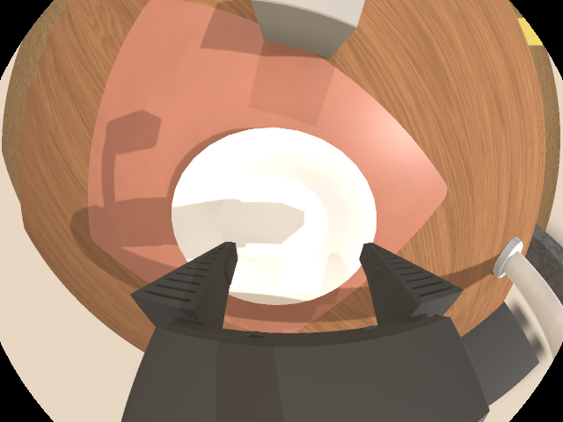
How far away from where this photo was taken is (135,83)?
99mm

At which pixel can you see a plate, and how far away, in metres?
(276, 213), 0.146 metres

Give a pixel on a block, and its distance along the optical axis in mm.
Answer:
[308,23], 58 mm

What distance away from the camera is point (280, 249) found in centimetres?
16.2

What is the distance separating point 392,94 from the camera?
105 millimetres

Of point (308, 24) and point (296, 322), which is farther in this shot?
point (296, 322)

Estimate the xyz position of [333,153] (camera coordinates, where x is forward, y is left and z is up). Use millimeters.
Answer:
(108, -31, 34)

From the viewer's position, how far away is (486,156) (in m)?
0.115

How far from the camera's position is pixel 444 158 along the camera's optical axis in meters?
0.123

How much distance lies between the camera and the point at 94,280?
0.225m

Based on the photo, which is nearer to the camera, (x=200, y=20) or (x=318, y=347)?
(x=318, y=347)

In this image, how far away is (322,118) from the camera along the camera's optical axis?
0.117m

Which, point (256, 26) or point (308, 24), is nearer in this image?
point (308, 24)

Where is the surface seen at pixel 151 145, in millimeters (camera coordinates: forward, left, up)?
(124, 104, 53)

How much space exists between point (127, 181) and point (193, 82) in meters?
0.108

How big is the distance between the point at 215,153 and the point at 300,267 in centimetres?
12.0

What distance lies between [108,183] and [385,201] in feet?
0.859

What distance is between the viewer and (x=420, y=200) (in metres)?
0.142

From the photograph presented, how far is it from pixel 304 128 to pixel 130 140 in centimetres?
14.4
